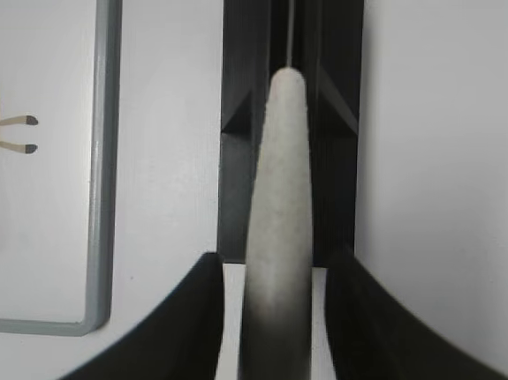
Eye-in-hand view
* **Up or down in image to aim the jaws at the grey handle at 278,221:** up
